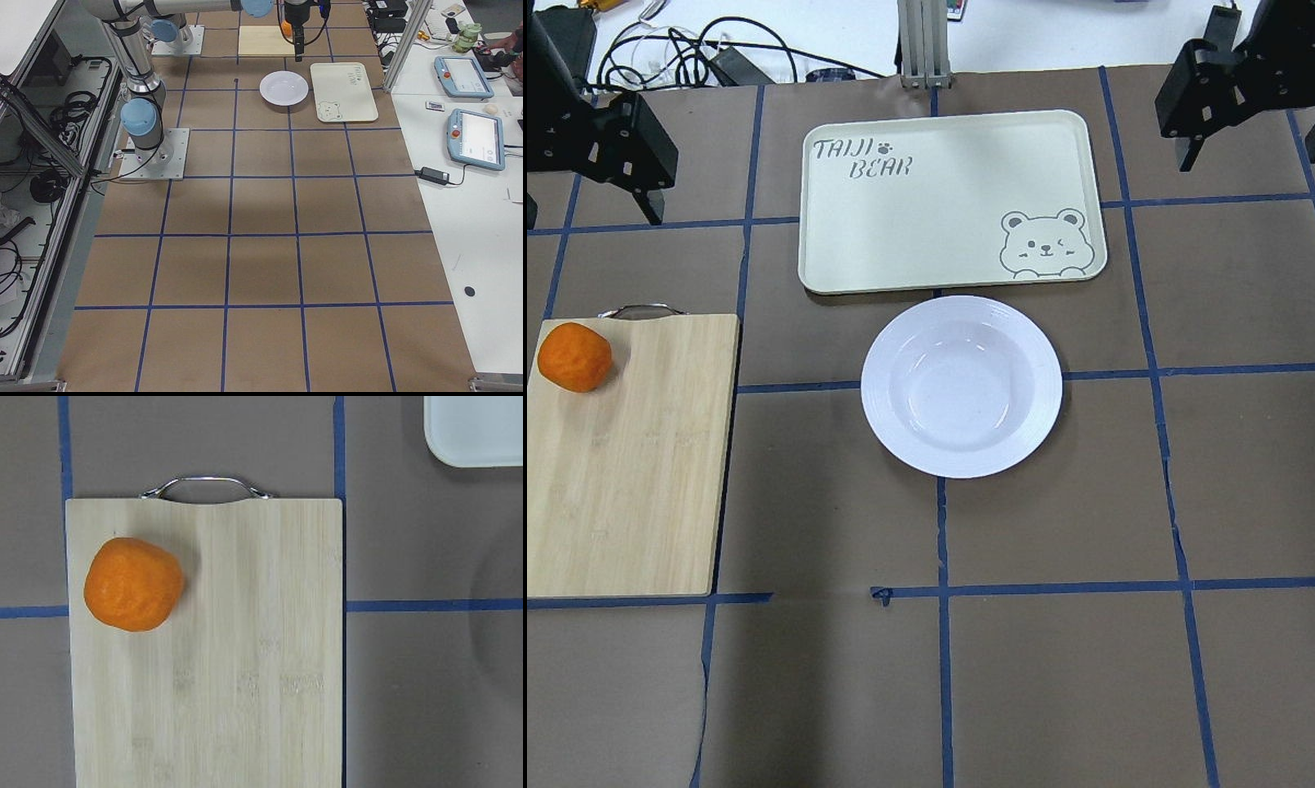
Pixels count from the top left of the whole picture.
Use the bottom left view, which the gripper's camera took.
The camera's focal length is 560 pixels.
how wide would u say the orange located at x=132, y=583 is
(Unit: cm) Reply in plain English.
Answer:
In reality, the orange located at x=132, y=583 is 7 centimetres wide.
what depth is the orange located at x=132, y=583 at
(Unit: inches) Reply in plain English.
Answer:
In camera coordinates, the orange located at x=132, y=583 has a depth of 17 inches.
